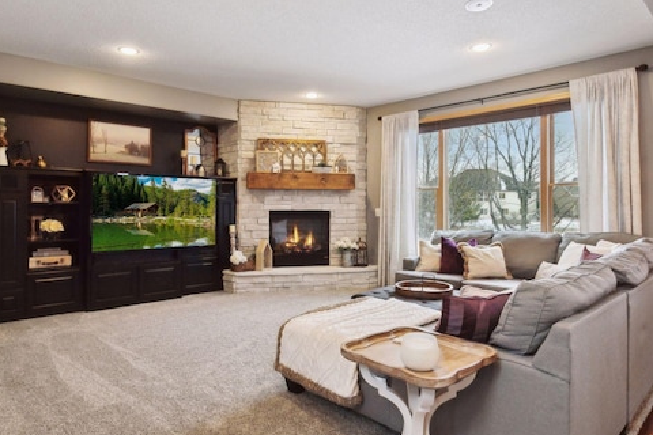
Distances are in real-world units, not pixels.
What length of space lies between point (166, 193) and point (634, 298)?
4.61 meters

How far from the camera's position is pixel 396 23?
3.34 meters

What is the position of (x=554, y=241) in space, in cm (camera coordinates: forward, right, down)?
(424, 224, 23)

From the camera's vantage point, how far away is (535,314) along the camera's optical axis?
172 centimetres

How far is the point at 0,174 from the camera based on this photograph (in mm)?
4069

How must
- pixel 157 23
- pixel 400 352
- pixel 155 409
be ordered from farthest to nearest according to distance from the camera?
1. pixel 157 23
2. pixel 155 409
3. pixel 400 352

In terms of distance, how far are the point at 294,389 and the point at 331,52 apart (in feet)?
9.71

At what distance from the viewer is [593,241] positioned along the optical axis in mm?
3915

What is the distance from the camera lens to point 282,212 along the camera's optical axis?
19.9 ft

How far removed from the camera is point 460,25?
3.37m

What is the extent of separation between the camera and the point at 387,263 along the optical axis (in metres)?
5.89

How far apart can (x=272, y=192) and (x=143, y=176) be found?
68.0 inches

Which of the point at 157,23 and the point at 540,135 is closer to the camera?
the point at 157,23

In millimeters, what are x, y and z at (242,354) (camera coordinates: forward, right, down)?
(3270, -641, 1040)

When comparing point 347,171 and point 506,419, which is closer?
point 506,419

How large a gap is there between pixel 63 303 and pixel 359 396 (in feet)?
12.3

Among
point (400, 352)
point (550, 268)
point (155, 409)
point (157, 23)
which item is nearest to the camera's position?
point (400, 352)

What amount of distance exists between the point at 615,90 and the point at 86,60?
16.8 ft

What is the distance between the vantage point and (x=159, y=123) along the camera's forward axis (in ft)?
18.4

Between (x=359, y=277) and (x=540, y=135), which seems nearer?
(x=540, y=135)

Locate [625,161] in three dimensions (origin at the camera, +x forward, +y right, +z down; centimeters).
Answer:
(391, 272, -52)

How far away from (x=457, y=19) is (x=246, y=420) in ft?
10.3

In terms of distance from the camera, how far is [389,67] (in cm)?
442
